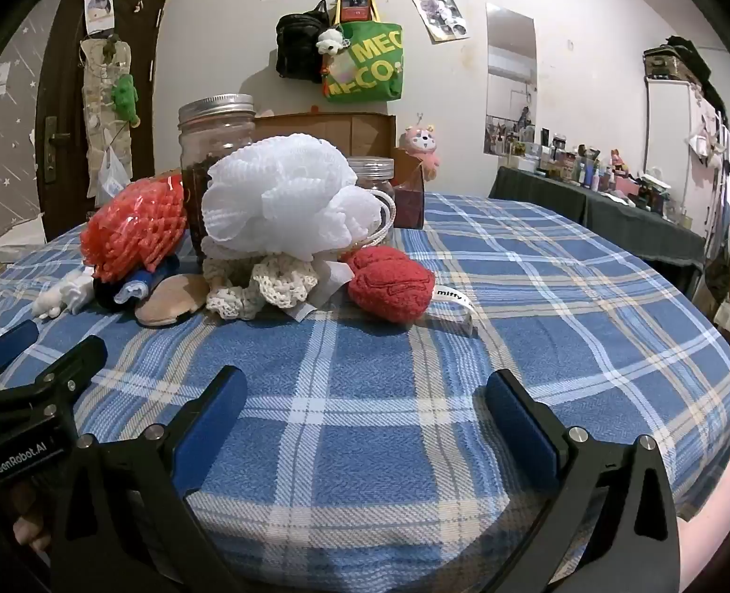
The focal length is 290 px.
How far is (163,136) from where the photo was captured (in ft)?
3.669

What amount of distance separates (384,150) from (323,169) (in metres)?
0.416

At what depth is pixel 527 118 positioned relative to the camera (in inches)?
43.59

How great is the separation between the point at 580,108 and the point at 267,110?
1.687 meters

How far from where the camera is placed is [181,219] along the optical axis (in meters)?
0.159

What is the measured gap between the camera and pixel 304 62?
2.898 ft

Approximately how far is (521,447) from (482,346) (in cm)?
6.3

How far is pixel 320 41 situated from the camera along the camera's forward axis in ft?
2.568

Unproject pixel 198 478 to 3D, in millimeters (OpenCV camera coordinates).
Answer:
(-48, 53, 62)

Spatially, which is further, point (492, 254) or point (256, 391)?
point (492, 254)

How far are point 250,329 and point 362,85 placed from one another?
3.788 ft

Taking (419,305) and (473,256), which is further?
(473,256)

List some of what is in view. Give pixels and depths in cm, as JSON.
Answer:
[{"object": "white pouf", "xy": [282, 195], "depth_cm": 11.6}, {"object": "red pouf", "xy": [134, 225], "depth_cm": 12.7}, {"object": "red plush", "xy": [391, 284], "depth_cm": 13.5}, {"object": "smaller jar", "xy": [374, 181], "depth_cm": 18.0}]

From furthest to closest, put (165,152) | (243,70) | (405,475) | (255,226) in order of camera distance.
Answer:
(165,152)
(243,70)
(255,226)
(405,475)

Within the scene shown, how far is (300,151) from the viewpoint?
120mm

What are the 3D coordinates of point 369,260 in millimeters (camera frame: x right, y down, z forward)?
(2, -19, 151)

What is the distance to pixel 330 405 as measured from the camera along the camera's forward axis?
102mm

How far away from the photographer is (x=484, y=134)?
117.2 cm
